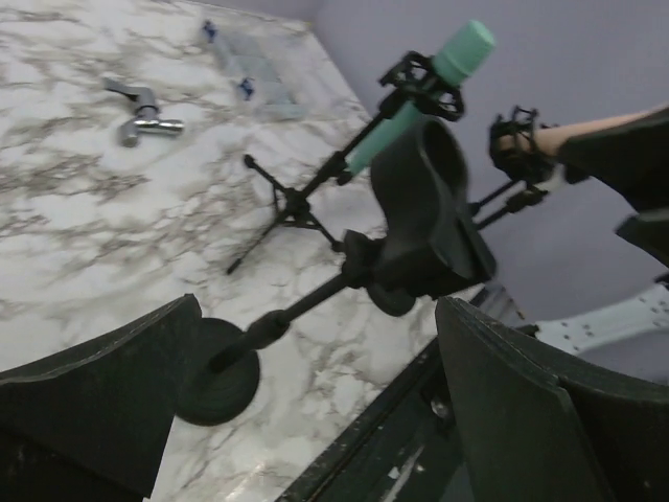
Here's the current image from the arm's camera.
Need depth of the spot at (18,115) from the camera. No need to be exact. Tell me briefly.
Answer:
About 43 cm from the camera.
Depth comparison between the spot at (22,471) and the spot at (432,136): which is farther? Answer in a sentence.
Answer:
The spot at (432,136) is deeper.
How do the spot at (10,220) and the spot at (506,32) compare, which is closer to the camera? Answer in a sentence.
Answer:
It looks like the spot at (10,220) is nearer.
Range to the spot at (461,113)? No need to be exact. Answer in a sentence.
Answer:
I'd say 47 cm.
camera to the spot at (429,108) distance pls
No need to be exact. Answer in a sentence.
Answer:
Its depth is about 45 cm.
